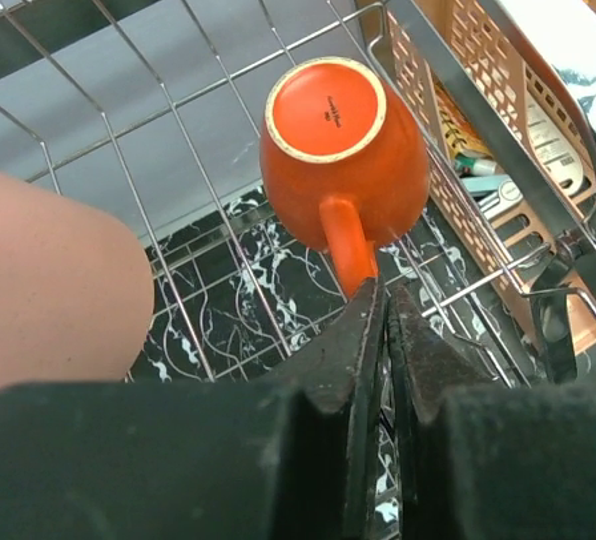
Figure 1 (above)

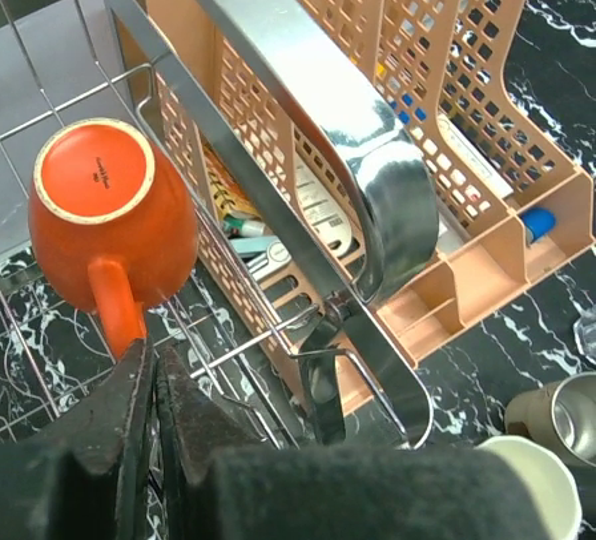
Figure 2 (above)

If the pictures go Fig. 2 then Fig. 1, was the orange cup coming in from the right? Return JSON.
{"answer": "no"}
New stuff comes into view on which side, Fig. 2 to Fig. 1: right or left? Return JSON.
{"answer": "left"}
